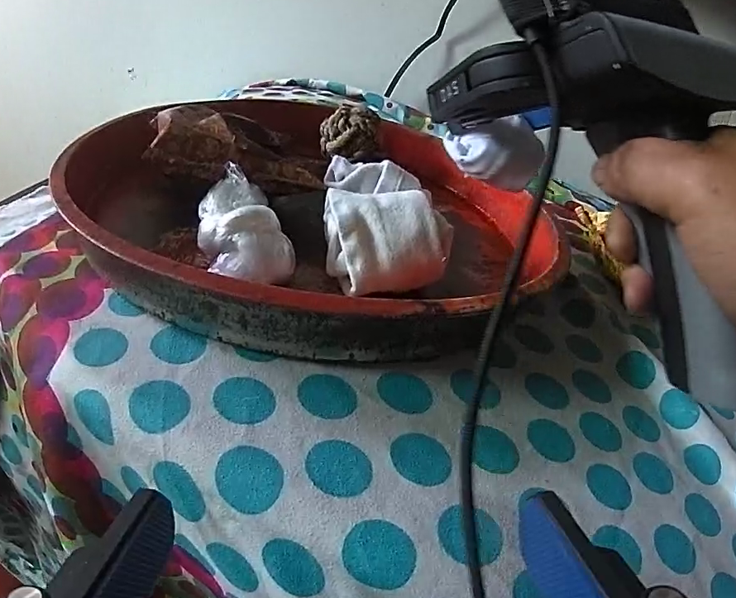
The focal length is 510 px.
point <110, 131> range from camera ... 32 cm
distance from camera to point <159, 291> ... 20 cm
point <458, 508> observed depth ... 17 cm
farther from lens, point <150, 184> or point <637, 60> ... Point <150, 184>
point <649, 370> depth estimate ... 26 cm
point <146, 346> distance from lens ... 20 cm
